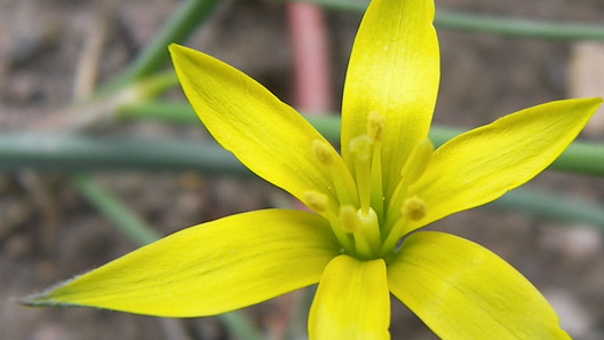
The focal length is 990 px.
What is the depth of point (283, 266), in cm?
4.0
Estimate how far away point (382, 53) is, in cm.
4.1
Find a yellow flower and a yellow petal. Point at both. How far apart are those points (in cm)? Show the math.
Yellow flower: pixel (366, 220), depth ≈ 4.2 cm
Yellow petal: pixel (207, 267), depth ≈ 3.8 cm
Offset in the image plane ≈ 0.6 cm
Depth offset = 4.2 − 3.8 = 0.4 cm
Straight-line distance = √(offset in the image plane² + depth offset²) = √(0.6² + 0.4²) = 0.7 cm
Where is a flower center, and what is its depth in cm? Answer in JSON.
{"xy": [368, 194], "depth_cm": 4.4}
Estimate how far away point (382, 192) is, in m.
0.044
